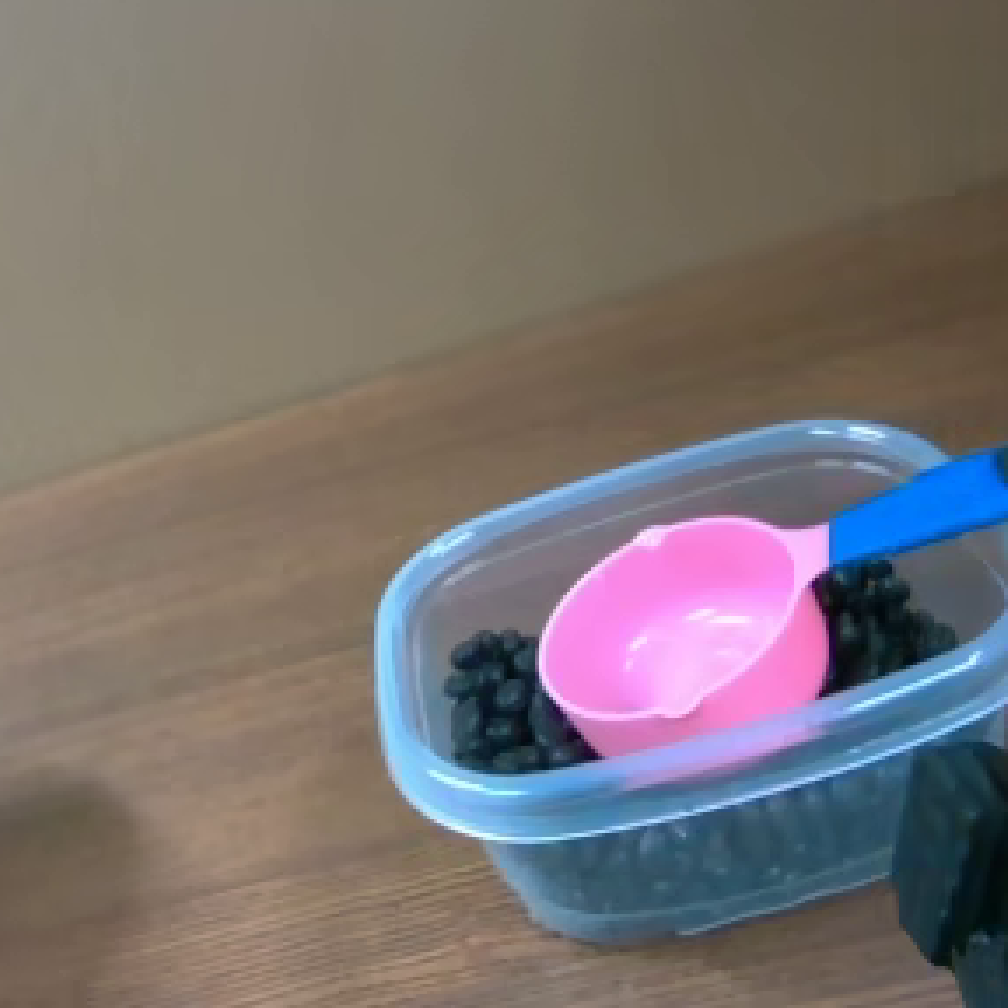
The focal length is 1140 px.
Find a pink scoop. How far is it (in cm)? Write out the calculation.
Pixel: (687, 638)
Endpoints: (541, 665), (813, 597)
Size in pixels = sqrt((813 - 541)**2 + (665 - 597)**2) = 280 px
Real size ~ 7.2 cm
Depth = focal length * real size / size in pixels = 1140 * 7.2 / 280 = 29.3 cm
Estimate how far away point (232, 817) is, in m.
0.366
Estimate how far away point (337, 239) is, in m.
0.609
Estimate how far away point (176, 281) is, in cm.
61.3
